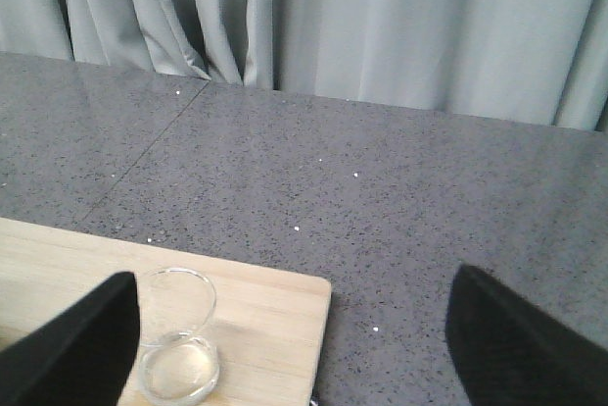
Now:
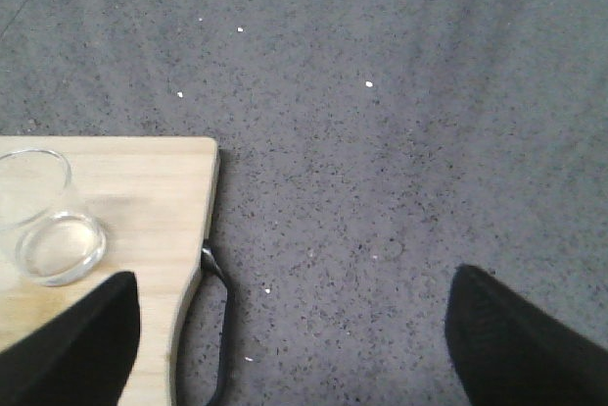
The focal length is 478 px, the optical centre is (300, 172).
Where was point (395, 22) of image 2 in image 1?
[508, 190]
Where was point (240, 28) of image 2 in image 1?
[356, 174]
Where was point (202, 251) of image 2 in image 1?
[310, 403]
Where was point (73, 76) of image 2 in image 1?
[204, 196]
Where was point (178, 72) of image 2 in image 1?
[296, 206]
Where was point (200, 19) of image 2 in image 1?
[320, 159]
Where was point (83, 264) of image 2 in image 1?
[196, 393]
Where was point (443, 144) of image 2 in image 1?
hidden
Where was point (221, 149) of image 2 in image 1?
[333, 292]
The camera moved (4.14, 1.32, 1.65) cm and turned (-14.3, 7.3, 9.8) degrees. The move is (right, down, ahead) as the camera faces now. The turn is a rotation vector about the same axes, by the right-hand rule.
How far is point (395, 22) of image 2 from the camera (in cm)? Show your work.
Match in image 1: (508, 190)
Lens distortion: small
Corrected for the turn = (508, 190) rotated by (14.3, -7.3, -9.8) degrees = (434, 41)
Disparity in x = 434 - 395 = 39 px
Pixels from centre = 434 - 300 = 134 px
Depth = (focal length * move right - pixels from centre * move ahead) / disparity = (478 * 4.14 - 134 * 1.65) / 39 = (1978.92 - 221.1) / 39 = 1757.82 / 39 = 45.1 cm
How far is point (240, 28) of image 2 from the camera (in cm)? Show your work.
Match in image 1: (356, 174)
Lens distortion: small
Corrected for the turn = (356, 174) rotated by (14.3, -7.3, -9.8) degrees = (285, 48)
Disparity in x = 285 - 240 = 45 px
Pixels from centre = 285 - 300 = -15 px
Depth = (focal length * move right - pixels from centre * move ahead) / disparity = (478 * 4.14 - (-15) * 1.65) / 45 = (1978.92 - (-24.75)) / 45 = 2003.67 / 45 = 44.5 cm
